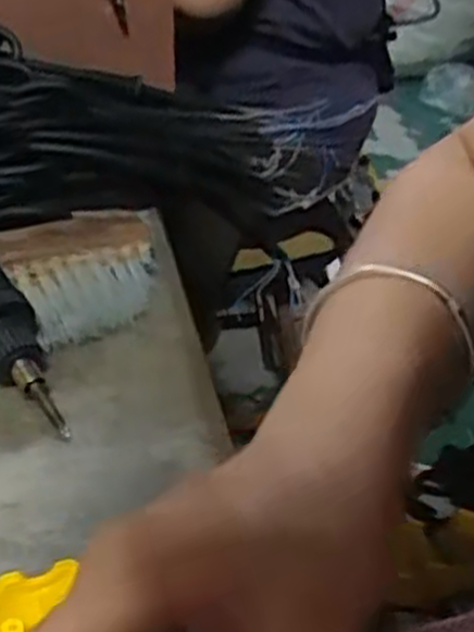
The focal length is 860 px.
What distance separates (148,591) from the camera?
0.190 metres

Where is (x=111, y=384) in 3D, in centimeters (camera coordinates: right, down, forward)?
(-6.6, 3.6, 44.6)

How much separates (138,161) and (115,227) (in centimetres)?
8.4

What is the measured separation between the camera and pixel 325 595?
0.663 feet

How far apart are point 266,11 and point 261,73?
0.076 metres

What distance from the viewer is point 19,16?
2.214 feet

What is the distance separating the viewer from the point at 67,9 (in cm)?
70.3

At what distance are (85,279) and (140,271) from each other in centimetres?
3.5

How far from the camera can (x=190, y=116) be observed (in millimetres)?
677

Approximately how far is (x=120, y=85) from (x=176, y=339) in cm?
27.2

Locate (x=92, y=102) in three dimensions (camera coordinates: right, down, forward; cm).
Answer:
(-10.3, -14.9, 62.9)

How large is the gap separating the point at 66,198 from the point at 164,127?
4.13 inches

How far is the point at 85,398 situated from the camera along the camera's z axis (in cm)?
43.5

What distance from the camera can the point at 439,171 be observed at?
1.305 feet

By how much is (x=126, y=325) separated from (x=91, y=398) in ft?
0.192

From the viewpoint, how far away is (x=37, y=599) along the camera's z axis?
0.893 feet

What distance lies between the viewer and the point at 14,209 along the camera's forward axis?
0.543m

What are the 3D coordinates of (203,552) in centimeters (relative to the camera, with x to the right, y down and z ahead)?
(-0.8, 5.5, 19.7)
